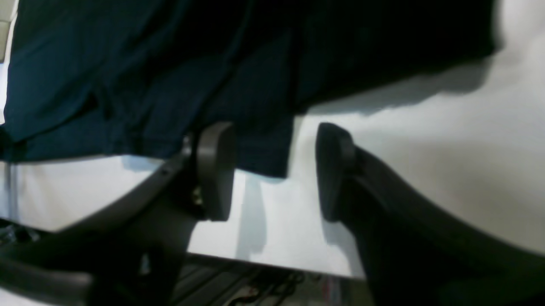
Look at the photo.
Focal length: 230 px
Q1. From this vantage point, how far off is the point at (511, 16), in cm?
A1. Depth: 9.5 cm.

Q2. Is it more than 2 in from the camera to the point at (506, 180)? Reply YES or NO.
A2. YES

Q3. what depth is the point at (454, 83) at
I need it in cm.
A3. Looks like 10.4 cm.

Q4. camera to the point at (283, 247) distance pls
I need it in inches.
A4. 5.7 in.

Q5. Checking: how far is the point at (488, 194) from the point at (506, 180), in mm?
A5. Just about 9 mm.

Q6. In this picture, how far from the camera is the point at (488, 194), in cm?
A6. Maybe 9.8 cm.

